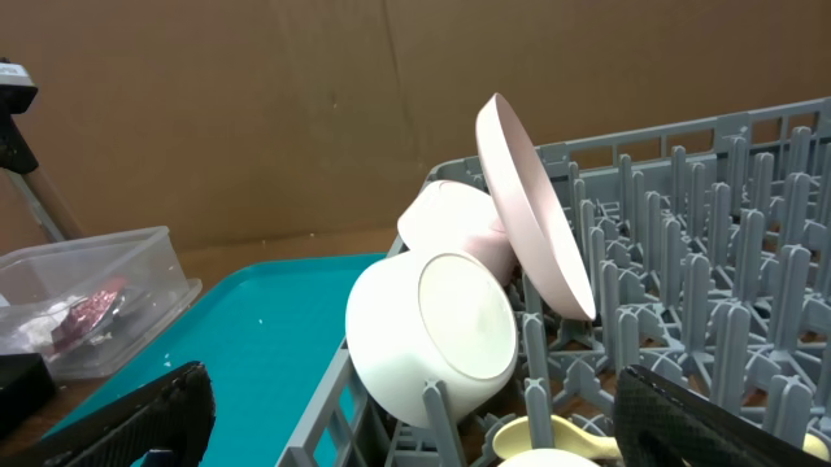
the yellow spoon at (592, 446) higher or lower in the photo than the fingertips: lower
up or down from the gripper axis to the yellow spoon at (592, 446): down
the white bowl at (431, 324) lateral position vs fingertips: right: 0.010 m
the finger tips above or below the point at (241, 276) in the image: below
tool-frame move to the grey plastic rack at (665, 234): right: 0.191 m, down: 0.062 m, forward: 0.218 m
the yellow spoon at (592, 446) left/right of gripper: right
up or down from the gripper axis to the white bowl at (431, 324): down
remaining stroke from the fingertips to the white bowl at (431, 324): 0.122 m
